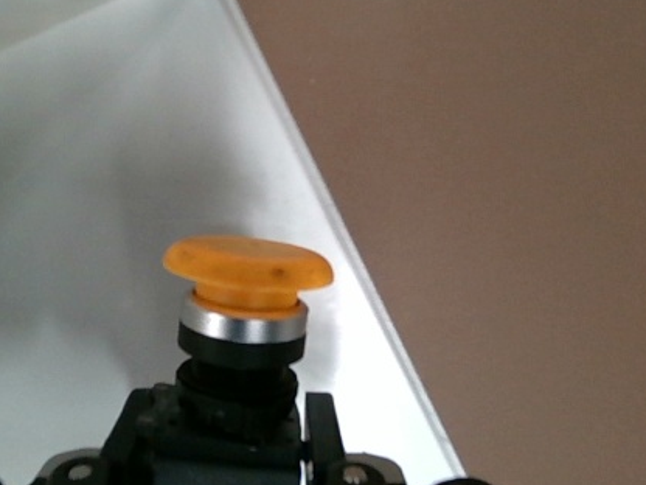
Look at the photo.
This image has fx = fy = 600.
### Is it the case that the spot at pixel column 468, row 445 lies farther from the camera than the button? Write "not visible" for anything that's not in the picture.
yep

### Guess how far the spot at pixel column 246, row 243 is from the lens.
roughly 0.155m

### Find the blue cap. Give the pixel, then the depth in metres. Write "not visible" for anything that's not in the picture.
not visible

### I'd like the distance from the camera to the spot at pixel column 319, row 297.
roughly 0.206m

